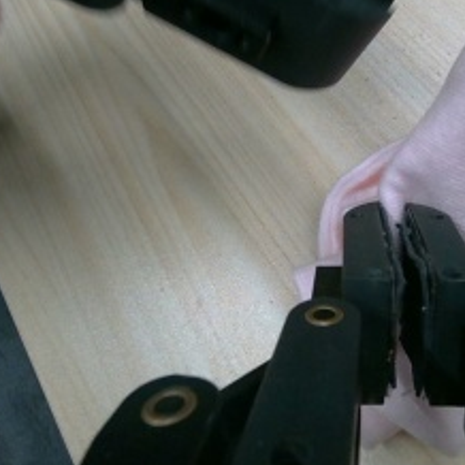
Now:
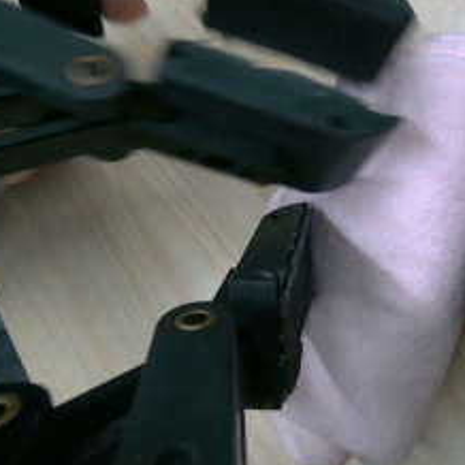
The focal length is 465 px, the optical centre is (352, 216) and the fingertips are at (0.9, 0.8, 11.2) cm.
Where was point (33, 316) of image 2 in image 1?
[31, 269]
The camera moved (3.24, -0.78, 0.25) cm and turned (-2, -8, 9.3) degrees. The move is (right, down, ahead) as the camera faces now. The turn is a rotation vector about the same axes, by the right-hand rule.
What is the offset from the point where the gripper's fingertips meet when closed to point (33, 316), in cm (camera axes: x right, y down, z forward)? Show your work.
In image 1: (31, 269)
Lens distortion: small
Corrected for the turn = (31, 269) rotated by (2, 8, -9.3) degrees = (130, 291)
Shift in x = 130 - 33 = 97 px
Pixels from centre = 130 - 352 = -222 px
Depth = (focal length * move right - pixels from centre * move ahead) / shift = (465 * 3.24 - (-222) * 0.25) / 97 = (1506.6 - (-55.5)) / 97 = 1562.1 / 97 = 16.1 cm
Right of the camera: about -11.2 cm
Down from the camera: about 3.5 cm
Offset = (right, down, depth) - fingertips = (-11.2, 3.5, 16.1) - (0.9, 0.8, 11.2) = (-12.1, 2.7, 4.9) cm
Between the fingers? no
